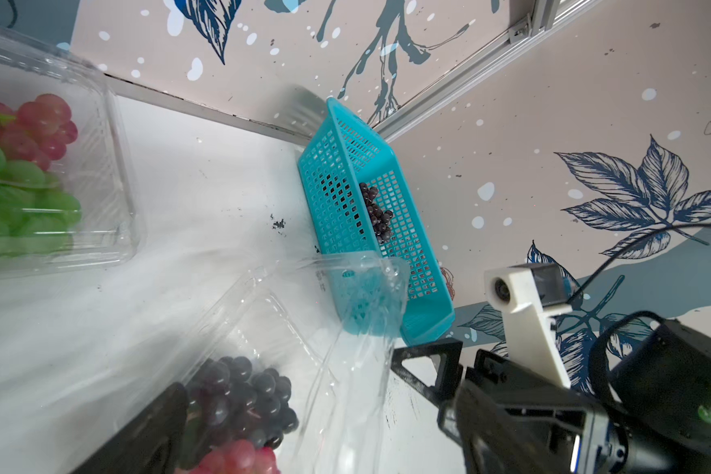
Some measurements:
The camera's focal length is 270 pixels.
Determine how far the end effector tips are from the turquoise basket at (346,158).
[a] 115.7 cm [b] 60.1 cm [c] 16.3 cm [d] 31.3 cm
d

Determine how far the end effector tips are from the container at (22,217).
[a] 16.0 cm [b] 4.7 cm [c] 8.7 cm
a

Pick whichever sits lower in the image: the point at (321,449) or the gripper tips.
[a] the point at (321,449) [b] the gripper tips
a

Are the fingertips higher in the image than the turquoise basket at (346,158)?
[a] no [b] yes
a

